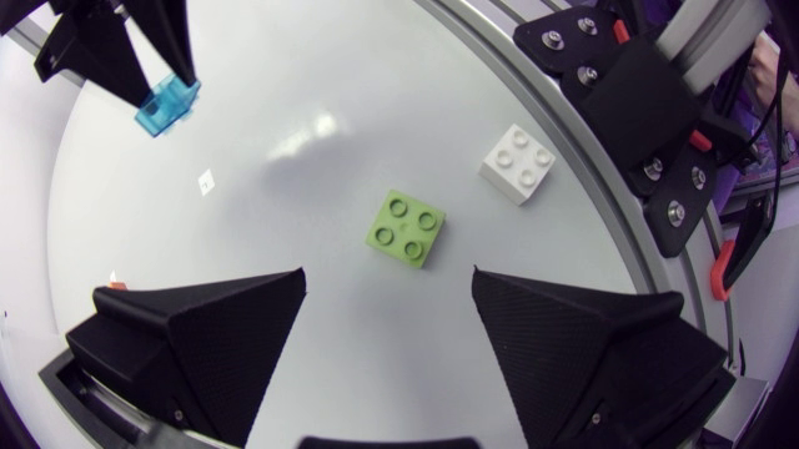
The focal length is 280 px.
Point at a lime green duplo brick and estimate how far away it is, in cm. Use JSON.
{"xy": [408, 222], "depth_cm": 14.2}
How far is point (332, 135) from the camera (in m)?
0.18
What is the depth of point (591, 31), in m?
0.12
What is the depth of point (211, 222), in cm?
18.3
